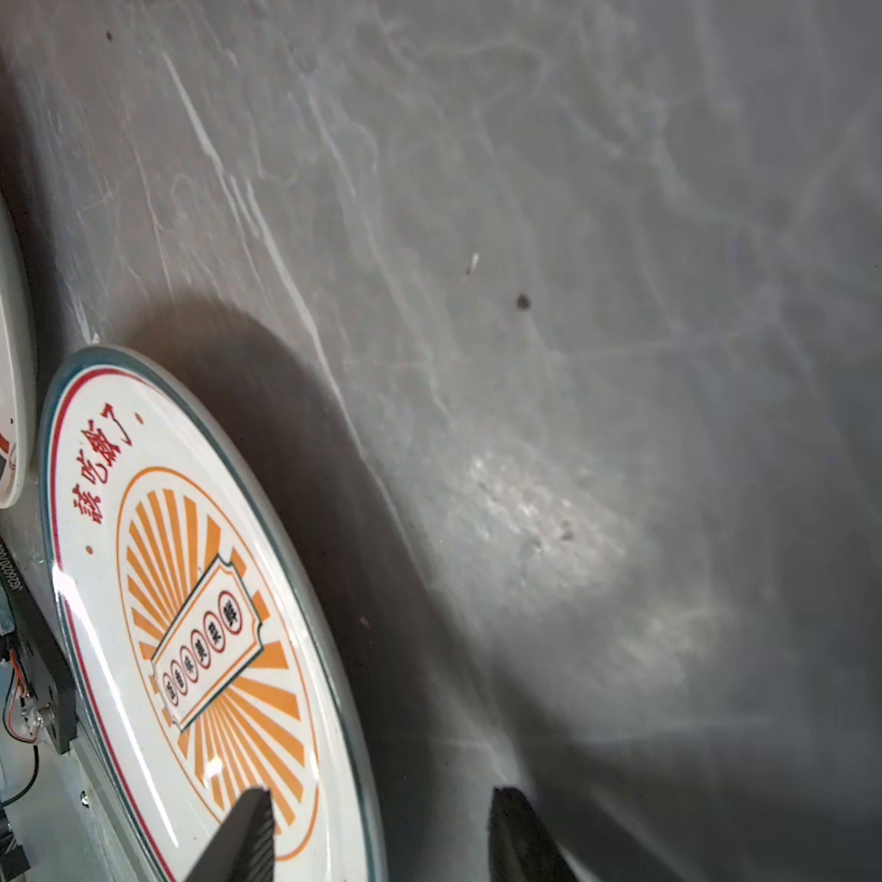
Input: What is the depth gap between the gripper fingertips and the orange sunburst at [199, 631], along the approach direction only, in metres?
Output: 0.070 m
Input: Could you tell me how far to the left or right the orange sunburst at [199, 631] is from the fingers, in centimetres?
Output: left 5.0 cm
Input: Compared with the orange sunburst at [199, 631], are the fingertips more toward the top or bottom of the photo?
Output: bottom
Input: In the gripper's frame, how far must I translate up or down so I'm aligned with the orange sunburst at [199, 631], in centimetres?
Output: down 2.2 cm
